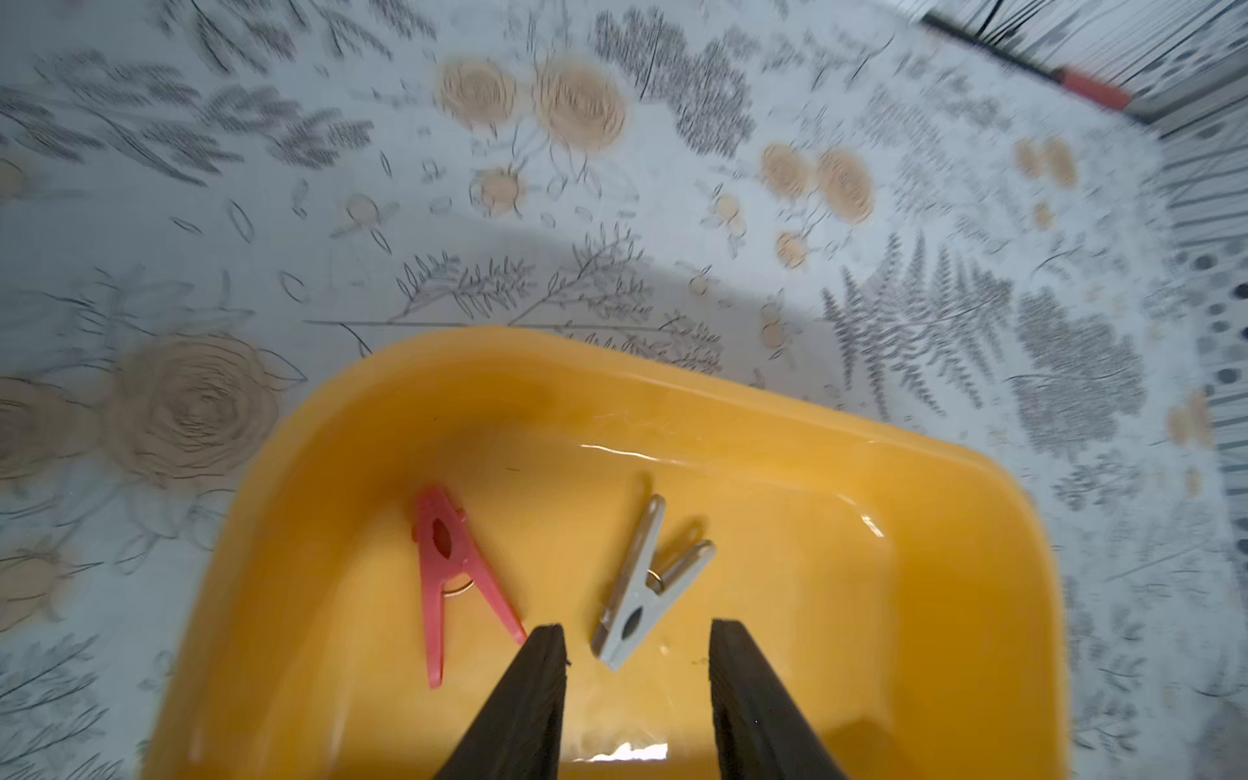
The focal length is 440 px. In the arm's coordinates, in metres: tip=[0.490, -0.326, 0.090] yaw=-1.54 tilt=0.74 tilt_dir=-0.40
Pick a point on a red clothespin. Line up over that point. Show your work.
Red clothespin: at (446, 573)
Where the gripper would land: (567, 581)
Gap right in the picture: about -0.038 m
Gap up in the picture: about 0.005 m
Picture right, in the arm's axes = (cos(yaw), sin(yaw)) = (cos(-1.54), sin(-1.54)) = (0.031, -1.000)
Picture up, in the arm's axes = (-sin(yaw), cos(yaw)) = (1.000, 0.031)
Move = gap right * picture right + gap up * picture up = -0.038 * (0.031, -1.000) + 0.005 * (1.000, 0.031) = (0.004, 0.038) m
New position = tip + move = (0.490, -0.326) + (0.004, 0.038) = (0.494, -0.288) m
Distance to move = sqrt(0.004^2 + 0.038^2) = 0.038 m
Lined up already (within 0.02 m)? 0.038 >= 0.02, so no
